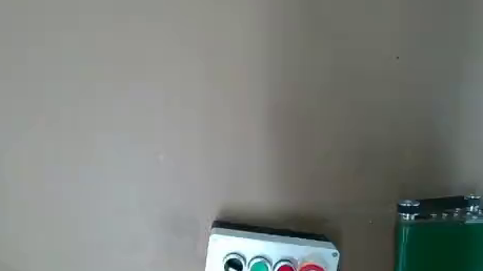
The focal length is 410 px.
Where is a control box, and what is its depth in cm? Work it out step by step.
Position in the image: (273, 265)
Endpoints: (206, 251), (337, 270)
Size in pixels = √((337 − 206)² + (270 − 251)²) = 132 px
True size ≈ 17.2 cm
Depth = focal length × true size / size in pixels = 410 × 17.2 / 132 = 53.4 cm
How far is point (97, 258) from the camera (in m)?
0.598
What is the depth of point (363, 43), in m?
0.544
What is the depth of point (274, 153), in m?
0.570
